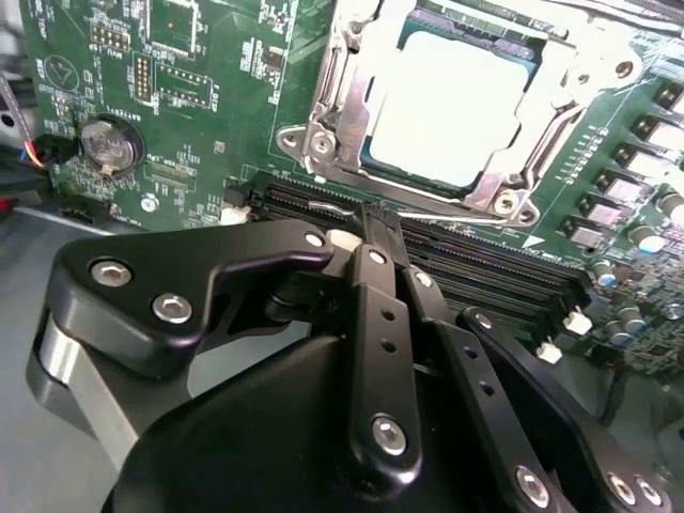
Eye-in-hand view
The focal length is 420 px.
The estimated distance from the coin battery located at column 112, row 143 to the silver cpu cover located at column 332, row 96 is 8.6 cm.
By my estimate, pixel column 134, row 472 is 5.2 cm from the camera.
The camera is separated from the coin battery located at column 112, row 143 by 15.8 cm.
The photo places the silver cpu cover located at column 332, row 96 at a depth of 13.8 cm.
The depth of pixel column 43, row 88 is 15.5 cm.
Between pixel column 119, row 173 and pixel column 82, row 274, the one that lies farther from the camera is pixel column 119, row 173.
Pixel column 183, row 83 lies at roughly 14.7 cm from the camera.
